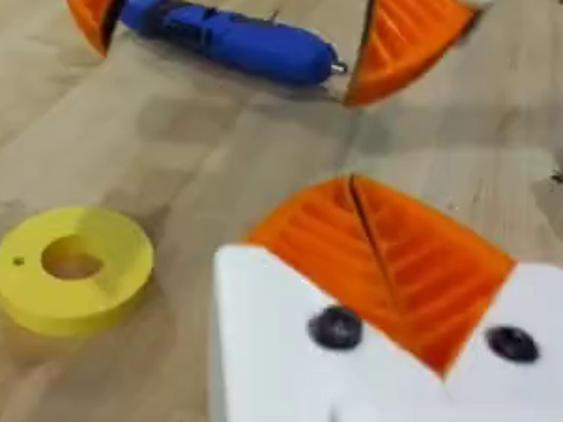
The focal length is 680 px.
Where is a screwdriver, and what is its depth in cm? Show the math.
Pixel: (266, 49)
Edge pixels: (227, 66), (240, 15)
Size in pixels = √((240 - 227)² + (66 - 15)²) = 53 px
Actual size ≈ 4.4 cm
Depth = focal length · actual size / size in pixels = 680 · 4.4 / 53 = 56.5 cm
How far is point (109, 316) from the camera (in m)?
0.355
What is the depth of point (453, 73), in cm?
59.8
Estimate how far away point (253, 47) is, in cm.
56.2
